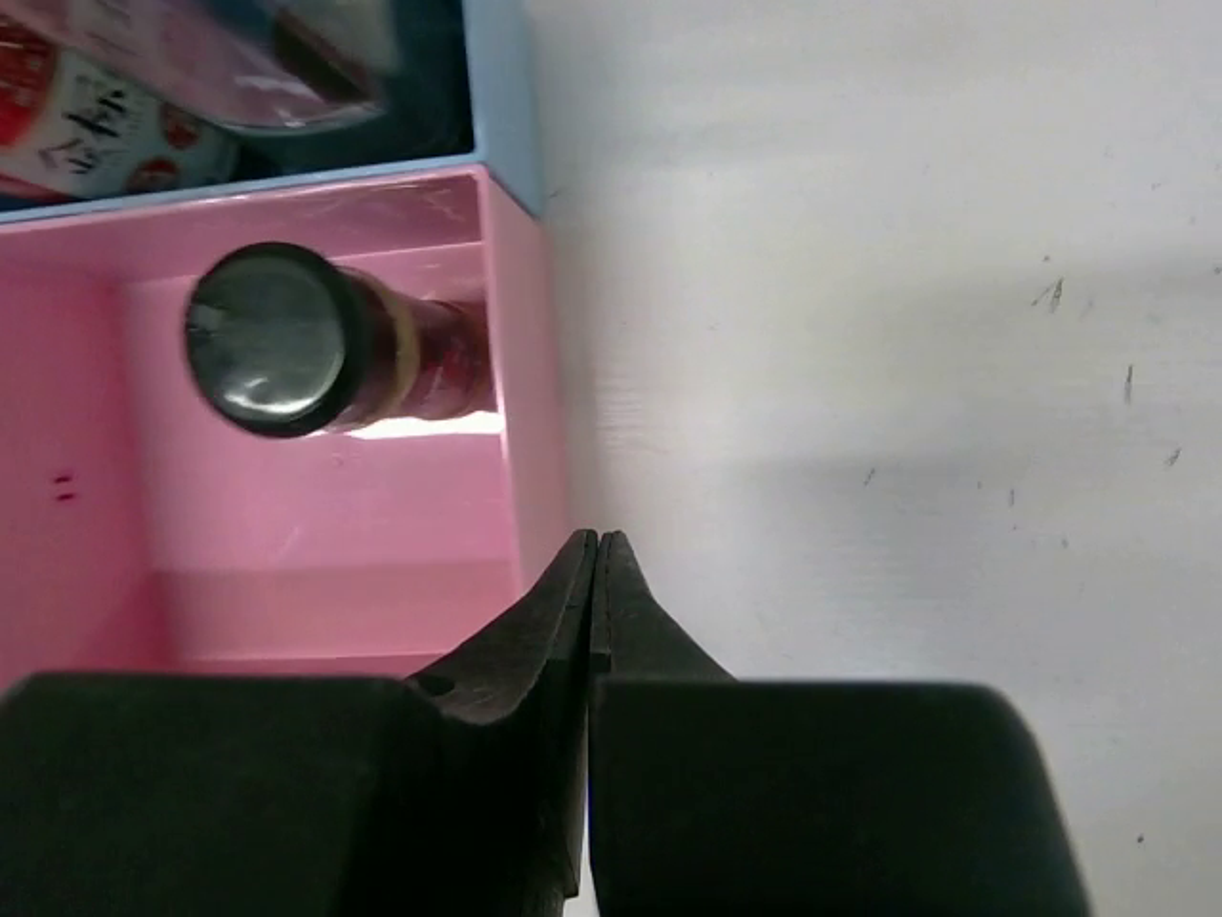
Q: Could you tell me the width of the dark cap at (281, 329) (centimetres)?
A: 3.9 centimetres
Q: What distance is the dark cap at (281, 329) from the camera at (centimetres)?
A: 15.5 centimetres
